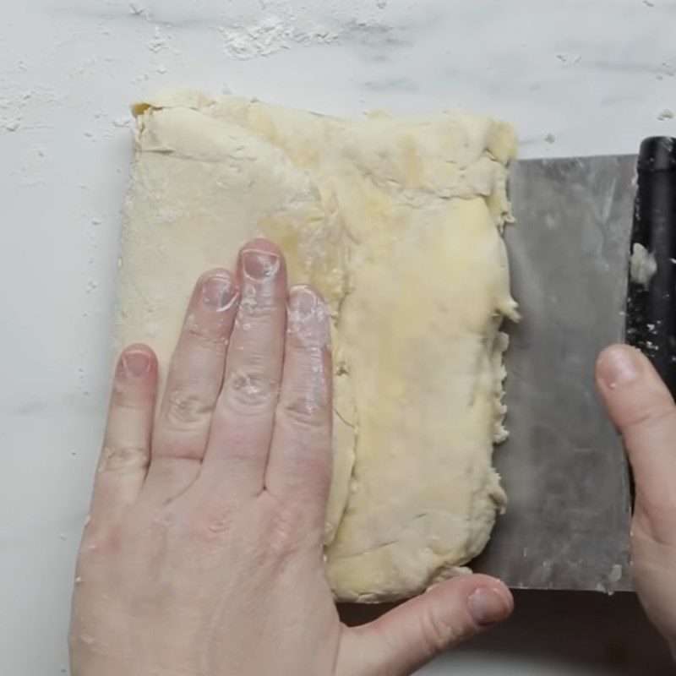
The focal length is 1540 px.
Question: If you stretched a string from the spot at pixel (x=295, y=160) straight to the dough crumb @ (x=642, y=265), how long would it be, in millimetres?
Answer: 127 millimetres

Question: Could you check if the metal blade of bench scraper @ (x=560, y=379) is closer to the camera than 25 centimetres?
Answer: no

